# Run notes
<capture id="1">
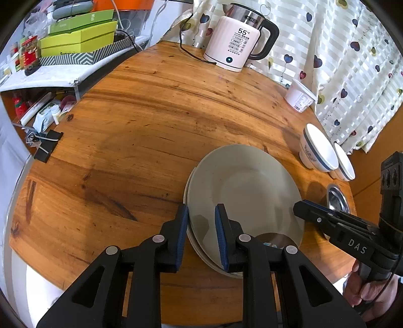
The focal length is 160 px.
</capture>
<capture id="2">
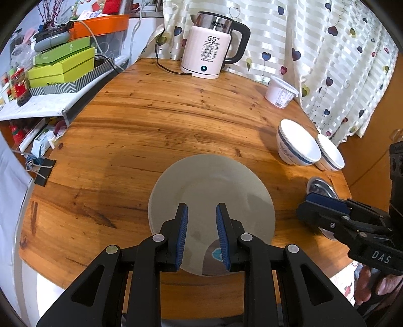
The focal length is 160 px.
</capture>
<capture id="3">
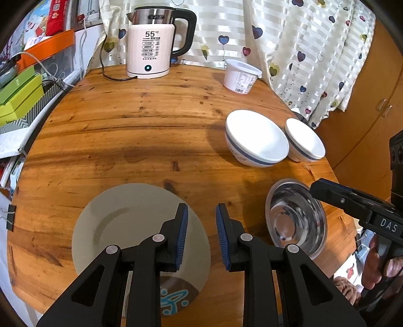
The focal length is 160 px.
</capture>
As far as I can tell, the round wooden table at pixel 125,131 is 253mm from the camera.
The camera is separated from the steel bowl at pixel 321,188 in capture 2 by 241mm.
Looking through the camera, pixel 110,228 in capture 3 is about 139mm away.
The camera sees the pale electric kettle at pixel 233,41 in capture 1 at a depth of 340mm.
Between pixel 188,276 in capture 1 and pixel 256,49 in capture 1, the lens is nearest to pixel 188,276 in capture 1.
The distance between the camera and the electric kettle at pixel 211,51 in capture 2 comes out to 377mm.
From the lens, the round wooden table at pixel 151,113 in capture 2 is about 283mm away.
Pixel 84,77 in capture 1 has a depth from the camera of 235mm.
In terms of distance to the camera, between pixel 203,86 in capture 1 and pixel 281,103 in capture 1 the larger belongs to pixel 281,103 in capture 1.
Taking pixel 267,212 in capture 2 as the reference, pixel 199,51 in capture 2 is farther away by 204mm.
